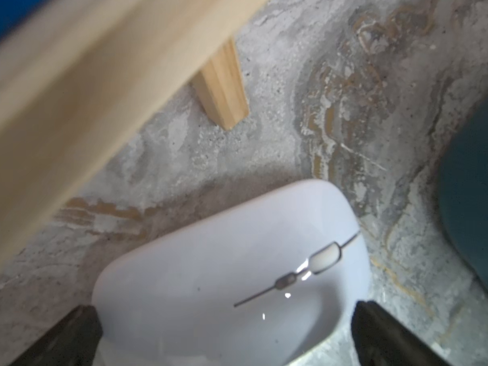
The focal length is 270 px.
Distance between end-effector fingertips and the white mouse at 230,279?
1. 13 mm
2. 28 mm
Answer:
1
